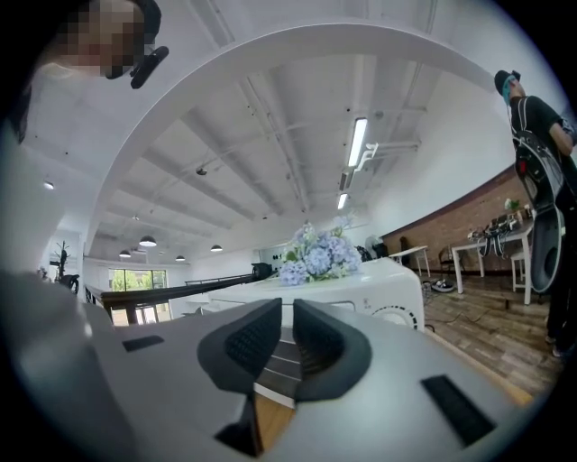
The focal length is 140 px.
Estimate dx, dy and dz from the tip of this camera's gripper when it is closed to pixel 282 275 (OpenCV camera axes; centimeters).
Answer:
(-0.6, 1.4, 10.1)

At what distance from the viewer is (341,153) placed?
3131 mm

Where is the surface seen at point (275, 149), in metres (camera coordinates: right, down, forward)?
(-0.376, -1.993, 2.927)

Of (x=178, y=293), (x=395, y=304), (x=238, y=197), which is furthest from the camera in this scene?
(x=238, y=197)

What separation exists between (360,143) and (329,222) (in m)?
3.96

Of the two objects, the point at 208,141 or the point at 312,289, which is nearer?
the point at 312,289

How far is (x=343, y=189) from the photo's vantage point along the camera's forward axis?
3652 mm

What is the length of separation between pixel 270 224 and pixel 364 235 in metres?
4.34

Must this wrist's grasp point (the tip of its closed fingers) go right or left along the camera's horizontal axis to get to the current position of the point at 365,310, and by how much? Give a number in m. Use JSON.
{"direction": "right", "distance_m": 0.085}

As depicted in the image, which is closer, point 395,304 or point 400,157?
point 395,304

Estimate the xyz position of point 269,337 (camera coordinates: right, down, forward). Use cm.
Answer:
(-1.7, 8.0, 8.9)

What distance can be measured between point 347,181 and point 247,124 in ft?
8.91

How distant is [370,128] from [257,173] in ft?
10.11

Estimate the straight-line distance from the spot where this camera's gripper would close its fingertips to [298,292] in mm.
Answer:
73

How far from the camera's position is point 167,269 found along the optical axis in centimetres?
556.5

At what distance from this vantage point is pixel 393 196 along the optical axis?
3726mm

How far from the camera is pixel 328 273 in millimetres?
200

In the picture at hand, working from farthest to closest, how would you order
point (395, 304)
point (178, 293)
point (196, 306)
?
point (196, 306)
point (178, 293)
point (395, 304)

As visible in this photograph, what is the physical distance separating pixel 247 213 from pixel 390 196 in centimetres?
580.3

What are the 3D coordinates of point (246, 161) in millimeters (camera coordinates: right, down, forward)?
(-1143, -1819, 3156)

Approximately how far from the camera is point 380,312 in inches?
4.35

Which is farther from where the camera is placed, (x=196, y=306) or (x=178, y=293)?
(x=196, y=306)

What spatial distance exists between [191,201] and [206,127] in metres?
3.07

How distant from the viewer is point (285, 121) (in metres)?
2.11

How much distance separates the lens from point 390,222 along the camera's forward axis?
14.149 feet

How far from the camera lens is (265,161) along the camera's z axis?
10.707 ft

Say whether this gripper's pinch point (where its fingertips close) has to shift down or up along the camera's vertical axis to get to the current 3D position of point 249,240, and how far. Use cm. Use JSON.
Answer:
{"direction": "down", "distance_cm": 30.5}
